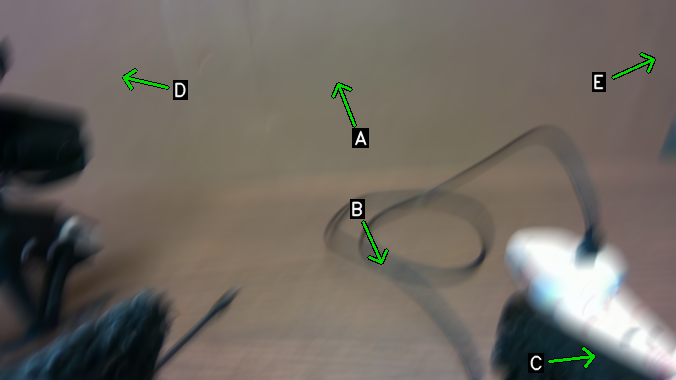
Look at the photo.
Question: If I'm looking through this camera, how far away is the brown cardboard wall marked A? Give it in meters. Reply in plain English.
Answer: The camera depth at the brown cardboard wall marked A is 0.571 meters.

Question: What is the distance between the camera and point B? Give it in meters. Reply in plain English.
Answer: The distance between the lens and point B is 0.378 meters.

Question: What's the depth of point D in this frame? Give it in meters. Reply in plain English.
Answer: From the viewpoint of this photo, point D is 0.597 meters away.

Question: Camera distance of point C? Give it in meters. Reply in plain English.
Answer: Judging by eye, point C is 0.063 meters from the camera.

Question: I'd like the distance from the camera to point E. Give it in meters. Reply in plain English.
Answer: In camera coordinates, point E has a depth of 0.513 meters.

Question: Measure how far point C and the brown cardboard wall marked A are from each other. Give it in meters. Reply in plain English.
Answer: The distance separating point C and the brown cardboard wall marked A is roughly 0.550 meters.

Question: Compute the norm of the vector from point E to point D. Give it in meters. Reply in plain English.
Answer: The real-world distance between point E and point D is approximately 0.855 meters.

